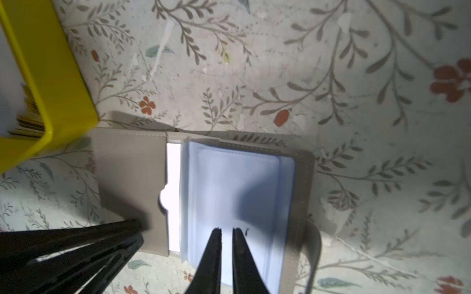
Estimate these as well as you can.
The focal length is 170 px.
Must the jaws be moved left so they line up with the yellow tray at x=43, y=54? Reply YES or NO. YES
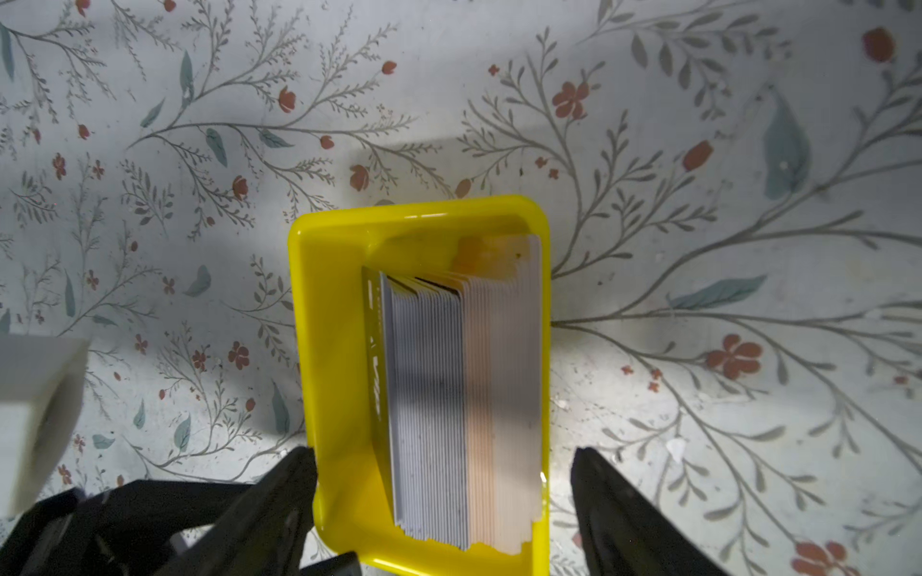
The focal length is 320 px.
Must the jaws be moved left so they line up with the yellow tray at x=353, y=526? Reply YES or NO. YES
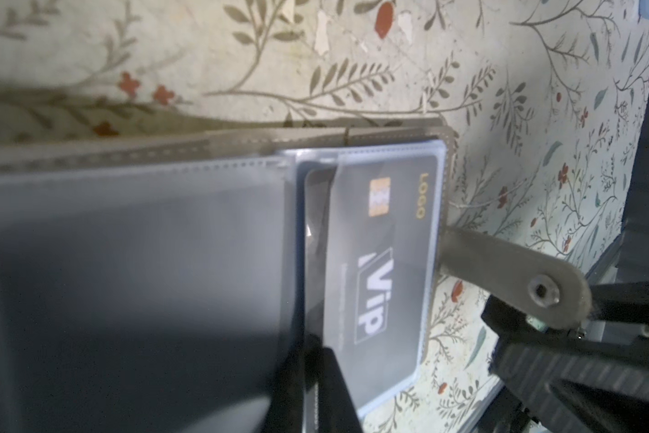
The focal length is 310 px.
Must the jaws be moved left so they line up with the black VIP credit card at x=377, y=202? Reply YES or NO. NO
